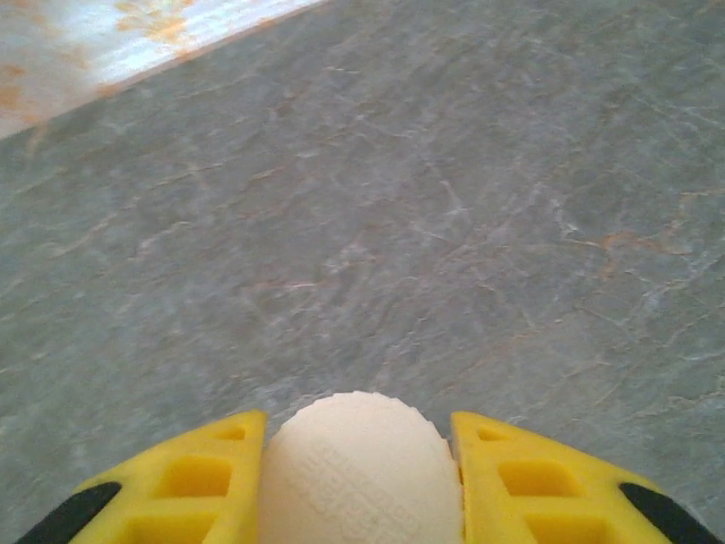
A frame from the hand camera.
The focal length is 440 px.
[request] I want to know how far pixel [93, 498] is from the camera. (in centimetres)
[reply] 6.0 centimetres
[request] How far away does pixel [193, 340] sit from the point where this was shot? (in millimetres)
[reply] 263 millimetres
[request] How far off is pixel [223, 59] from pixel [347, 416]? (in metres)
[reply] 0.340 metres
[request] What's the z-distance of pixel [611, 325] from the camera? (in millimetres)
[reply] 220 millimetres
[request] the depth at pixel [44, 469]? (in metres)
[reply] 0.252 metres
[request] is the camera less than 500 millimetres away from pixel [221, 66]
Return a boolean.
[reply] true
